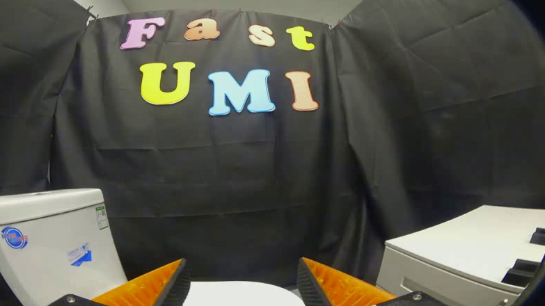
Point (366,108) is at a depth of 1.2 m.
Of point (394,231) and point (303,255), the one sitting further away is point (303,255).
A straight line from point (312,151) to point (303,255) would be 0.7 m long.
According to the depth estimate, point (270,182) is 1.2 m from the camera.
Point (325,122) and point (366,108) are 0.3 m apart.
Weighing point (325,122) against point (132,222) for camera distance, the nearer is point (132,222).
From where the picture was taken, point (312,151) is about 1.3 m away.
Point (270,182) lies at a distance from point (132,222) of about 0.8 m.
